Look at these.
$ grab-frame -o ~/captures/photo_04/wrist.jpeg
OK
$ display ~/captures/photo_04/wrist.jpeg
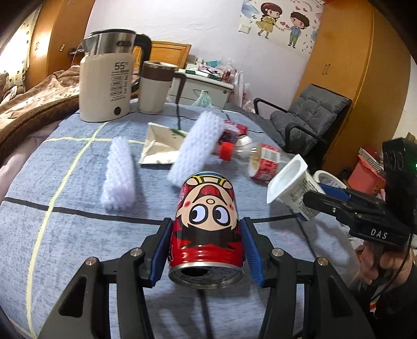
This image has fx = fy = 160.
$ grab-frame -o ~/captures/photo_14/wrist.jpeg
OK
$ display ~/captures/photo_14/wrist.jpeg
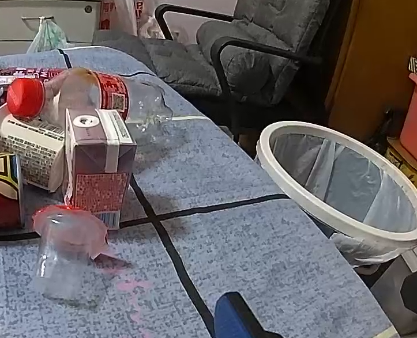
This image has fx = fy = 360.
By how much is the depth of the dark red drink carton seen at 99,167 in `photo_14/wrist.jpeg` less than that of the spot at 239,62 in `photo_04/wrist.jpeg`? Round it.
92 centimeters

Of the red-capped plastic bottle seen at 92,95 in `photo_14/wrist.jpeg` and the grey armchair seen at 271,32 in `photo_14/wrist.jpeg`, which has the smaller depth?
The red-capped plastic bottle

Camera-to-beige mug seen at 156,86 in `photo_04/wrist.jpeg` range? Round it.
33 centimeters

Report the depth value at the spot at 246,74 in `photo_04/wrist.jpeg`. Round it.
118 centimeters

